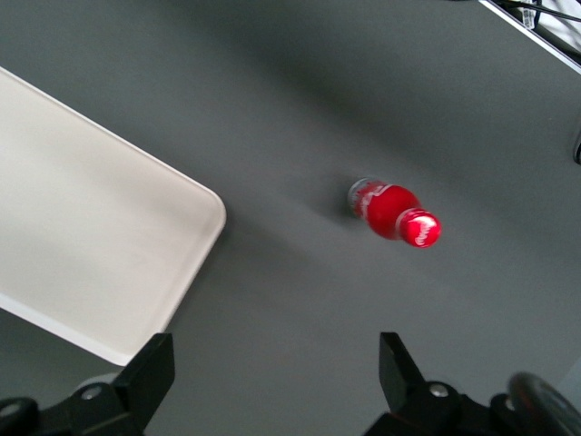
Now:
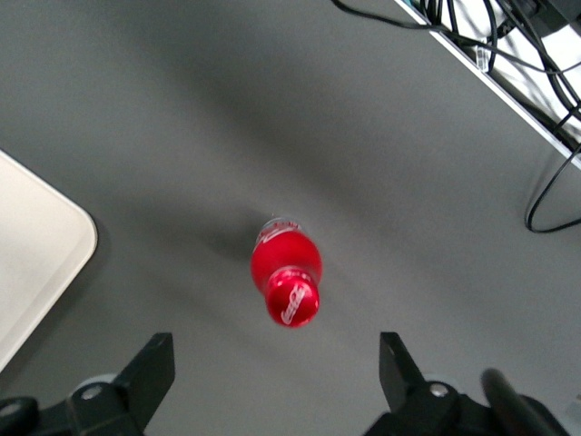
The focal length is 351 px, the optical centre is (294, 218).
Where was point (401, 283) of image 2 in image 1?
[469, 221]
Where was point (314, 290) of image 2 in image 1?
[436, 220]
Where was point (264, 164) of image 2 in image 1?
[348, 136]
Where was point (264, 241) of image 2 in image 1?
[376, 195]
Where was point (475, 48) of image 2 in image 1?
[521, 9]
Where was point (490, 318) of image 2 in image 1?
[546, 242]
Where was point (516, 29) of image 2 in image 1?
out of view
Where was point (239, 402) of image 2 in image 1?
[346, 328]
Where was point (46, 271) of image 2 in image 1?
[189, 241]
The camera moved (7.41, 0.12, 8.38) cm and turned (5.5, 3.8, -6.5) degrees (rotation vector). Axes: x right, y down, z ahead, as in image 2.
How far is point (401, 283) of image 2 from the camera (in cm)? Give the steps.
In image 1: (469, 221)
Lens distortion: small
Without the rotation = (469, 221) rotated by (-5.5, -3.8, 6.5) degrees = (439, 272)
Shift in x = 439 − 401 = 38 px
Pixels from centre = 439 − 294 = 145 px
Depth = (focal length × move right − pixels from centre × move ahead) / shift = (351 × 7.41 − 145 × 8.38) / 38 = (2600.91 − 1215.1) / 38 = 1385.81 / 38 = 36.5 cm
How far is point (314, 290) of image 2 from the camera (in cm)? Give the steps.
In image 1: (436, 220)
Lens distortion: small
Without the rotation = (436, 220) rotated by (-5.5, -3.8, 6.5) degrees = (408, 268)
Shift in x = 408 − 314 = 94 px
Pixels from centre = 408 − 294 = 114 px
Depth = (focal length × move right − pixels from centre × move ahead) / shift = (351 × 7.41 − 114 × 8.38) / 94 = (2600.91 − 955.32) / 94 = 1645.59 / 94 = 17.5 cm
